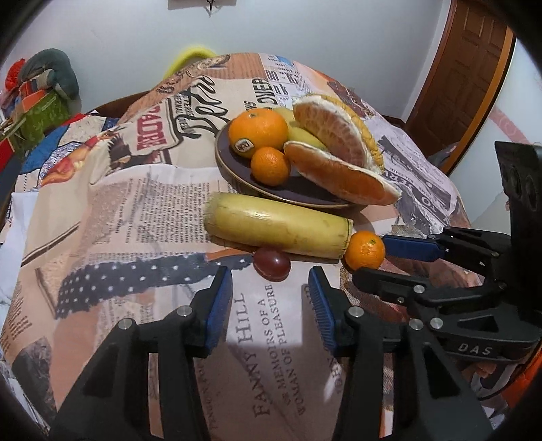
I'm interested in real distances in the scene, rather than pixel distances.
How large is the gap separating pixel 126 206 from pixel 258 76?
43.3cm

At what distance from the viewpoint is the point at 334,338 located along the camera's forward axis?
67 mm

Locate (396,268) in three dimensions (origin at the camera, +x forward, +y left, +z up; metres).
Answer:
(0.155, -0.109, -0.044)

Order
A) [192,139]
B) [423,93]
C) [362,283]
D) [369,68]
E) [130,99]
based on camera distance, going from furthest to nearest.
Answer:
[423,93], [369,68], [130,99], [192,139], [362,283]

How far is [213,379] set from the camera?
9.0cm

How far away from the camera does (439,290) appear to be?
0.083 meters

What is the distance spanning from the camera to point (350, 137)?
0.180 m

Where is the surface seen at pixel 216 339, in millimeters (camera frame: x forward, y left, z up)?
(77, 24, -52)

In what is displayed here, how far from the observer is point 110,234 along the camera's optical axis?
0.131m

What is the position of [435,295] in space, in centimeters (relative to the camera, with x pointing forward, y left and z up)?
(8.1, -8.8, -4.1)

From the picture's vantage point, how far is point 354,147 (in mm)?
183

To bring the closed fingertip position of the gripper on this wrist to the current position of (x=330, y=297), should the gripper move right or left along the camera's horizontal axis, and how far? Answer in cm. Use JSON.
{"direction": "right", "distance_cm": 2.8}

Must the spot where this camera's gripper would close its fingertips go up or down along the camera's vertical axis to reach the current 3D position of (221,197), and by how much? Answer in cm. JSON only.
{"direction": "up", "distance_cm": 4.9}

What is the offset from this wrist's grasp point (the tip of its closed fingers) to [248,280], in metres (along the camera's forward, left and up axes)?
(0.008, 0.016, -0.007)

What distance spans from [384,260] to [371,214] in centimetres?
5.2

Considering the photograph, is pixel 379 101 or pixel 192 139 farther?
pixel 379 101

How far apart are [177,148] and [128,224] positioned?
0.343 ft

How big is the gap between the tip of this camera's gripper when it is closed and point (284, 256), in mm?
17

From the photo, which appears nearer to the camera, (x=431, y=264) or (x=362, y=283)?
(x=362, y=283)

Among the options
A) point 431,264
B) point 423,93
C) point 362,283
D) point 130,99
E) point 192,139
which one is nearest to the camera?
point 362,283

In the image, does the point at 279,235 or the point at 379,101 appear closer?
the point at 279,235

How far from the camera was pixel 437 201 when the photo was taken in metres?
0.245

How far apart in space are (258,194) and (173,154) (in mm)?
103

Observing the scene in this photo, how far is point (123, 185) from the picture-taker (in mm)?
163

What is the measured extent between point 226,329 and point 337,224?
10.3 cm

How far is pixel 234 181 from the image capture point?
19.6cm

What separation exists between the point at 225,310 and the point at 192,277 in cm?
4.7
